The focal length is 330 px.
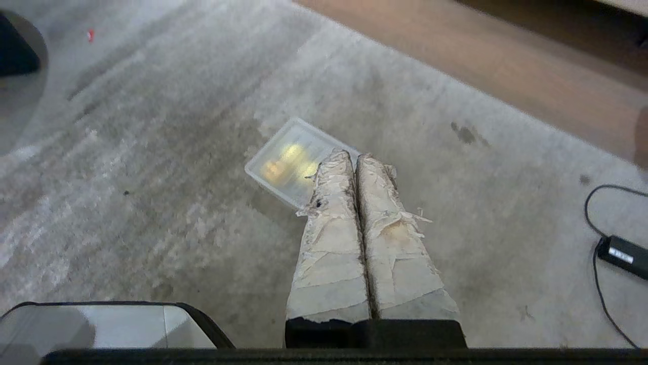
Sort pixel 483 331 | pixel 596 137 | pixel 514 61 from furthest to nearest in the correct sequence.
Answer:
pixel 514 61 → pixel 596 137 → pixel 483 331

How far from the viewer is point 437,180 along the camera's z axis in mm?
759

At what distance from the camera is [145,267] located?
701 millimetres

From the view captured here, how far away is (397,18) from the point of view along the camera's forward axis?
103.4 centimetres

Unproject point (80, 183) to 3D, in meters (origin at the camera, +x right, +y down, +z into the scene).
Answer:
(-0.611, 0.001, 0.808)

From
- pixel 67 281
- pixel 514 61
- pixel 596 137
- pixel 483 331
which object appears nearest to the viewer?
pixel 483 331

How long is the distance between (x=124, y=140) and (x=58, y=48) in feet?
1.643

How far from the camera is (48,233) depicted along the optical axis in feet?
2.461

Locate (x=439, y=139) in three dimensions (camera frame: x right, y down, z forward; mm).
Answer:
(283, -108, 810)

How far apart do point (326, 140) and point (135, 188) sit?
0.482m

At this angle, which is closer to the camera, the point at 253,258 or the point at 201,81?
the point at 253,258

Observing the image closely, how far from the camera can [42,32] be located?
1094 millimetres

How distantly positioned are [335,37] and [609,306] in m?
0.935

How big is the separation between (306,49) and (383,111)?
1.062 feet

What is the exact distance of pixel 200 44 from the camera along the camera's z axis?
1.020 meters

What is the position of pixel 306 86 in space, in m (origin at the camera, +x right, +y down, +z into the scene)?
(-0.054, -0.270, 0.912)

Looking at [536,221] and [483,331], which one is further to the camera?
[536,221]

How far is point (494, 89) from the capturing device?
34.55 inches

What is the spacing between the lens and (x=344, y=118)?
85.4 cm

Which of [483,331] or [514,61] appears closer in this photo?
[483,331]

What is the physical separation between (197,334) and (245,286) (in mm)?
264

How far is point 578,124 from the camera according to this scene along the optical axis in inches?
32.14

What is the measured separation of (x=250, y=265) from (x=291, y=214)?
0.462 ft
